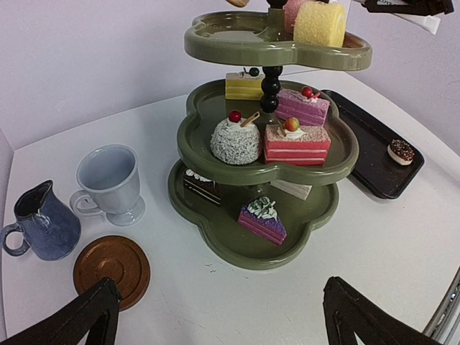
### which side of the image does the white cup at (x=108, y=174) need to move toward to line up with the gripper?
right

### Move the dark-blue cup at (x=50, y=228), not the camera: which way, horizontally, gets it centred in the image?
right

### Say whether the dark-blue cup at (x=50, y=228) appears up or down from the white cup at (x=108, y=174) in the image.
down

